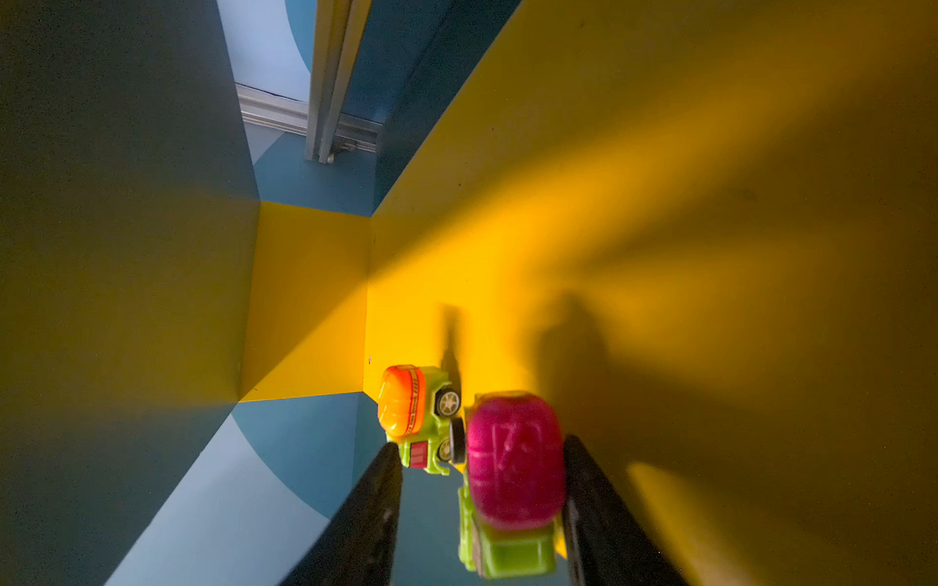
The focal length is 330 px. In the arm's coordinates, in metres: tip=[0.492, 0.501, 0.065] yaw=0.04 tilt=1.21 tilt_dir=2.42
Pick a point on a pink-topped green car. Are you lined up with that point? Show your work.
Pink-topped green car: pixel (516, 457)
Going straight down, the gripper lands at: (471, 463)
Offset right in the picture: about 0.014 m
Offset up in the picture: about 0.004 m
Picture right, in the arm's axes = (cos(yaw), sin(yaw)) = (cos(0.04), sin(0.04)) = (0.999, 0.040)
Picture up, in the arm's axes = (-sin(yaw), cos(yaw)) = (-0.040, 0.999)
Move = offset right * picture right + offset up * picture up = 0.014 * (0.999, 0.040) + 0.004 * (-0.040, 0.999) = (0.014, 0.005) m
Target = tip + move = (0.492, 0.501) + (0.014, 0.005) = (0.506, 0.506) m
Length of the move = sqrt(0.014^2 + 0.005^2) = 0.015 m
Lined up (within 0.02 m)? 0.015 < 0.02, so yes
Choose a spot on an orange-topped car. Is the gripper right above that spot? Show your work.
Orange-topped car: pixel (406, 406)
Going straight down, the gripper lands at: (471, 463)
Offset right in the picture: about -0.067 m
Offset up in the picture: about 0.008 m
Picture right, in the arm's axes = (cos(yaw), sin(yaw)) = (cos(0.04), sin(0.04)) = (0.999, 0.040)
Picture up, in the arm's axes = (-sin(yaw), cos(yaw)) = (-0.040, 0.999)
Move = offset right * picture right + offset up * picture up = -0.067 * (0.999, 0.040) + 0.008 * (-0.040, 0.999) = (-0.067, 0.005) m
Target = tip + move = (0.492, 0.501) + (-0.067, 0.005) = (0.425, 0.506) m
Length of the move = sqrt((-0.067)^2 + 0.005^2) = 0.067 m
Lined up (within 0.02 m)? 0.067 >= 0.02, so no
